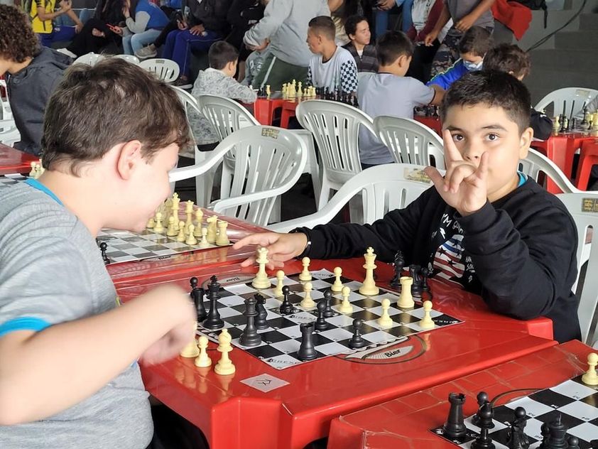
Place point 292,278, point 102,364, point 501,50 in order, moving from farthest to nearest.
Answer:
point 501,50 → point 292,278 → point 102,364

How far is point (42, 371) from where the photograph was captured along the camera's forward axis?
3.28ft

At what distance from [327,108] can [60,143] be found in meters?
3.51

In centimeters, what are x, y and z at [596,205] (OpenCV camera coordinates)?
(85, -5, 231)

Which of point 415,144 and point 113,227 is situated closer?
point 113,227

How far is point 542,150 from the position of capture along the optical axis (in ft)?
14.9

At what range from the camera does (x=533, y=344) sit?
5.23ft

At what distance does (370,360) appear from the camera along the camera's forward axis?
4.85 feet

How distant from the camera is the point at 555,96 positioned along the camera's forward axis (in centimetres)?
627

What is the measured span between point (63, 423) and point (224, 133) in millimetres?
4169

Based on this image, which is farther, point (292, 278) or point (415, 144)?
point (415, 144)

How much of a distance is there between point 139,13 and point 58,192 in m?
11.6

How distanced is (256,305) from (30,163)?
6.44ft

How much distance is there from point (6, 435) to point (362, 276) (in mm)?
1057

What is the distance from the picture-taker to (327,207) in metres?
2.87

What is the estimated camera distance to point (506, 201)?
6.65 feet

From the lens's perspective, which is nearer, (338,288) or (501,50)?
(338,288)

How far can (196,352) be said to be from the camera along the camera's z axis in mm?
1495

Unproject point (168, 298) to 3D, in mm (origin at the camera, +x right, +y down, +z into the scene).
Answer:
(-187, 106, 1162)

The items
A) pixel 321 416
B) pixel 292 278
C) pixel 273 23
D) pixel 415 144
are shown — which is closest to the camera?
pixel 321 416

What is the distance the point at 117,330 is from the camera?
1077 millimetres

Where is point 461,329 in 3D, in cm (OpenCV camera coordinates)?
(33, 22, 167)

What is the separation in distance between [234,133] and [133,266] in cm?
174
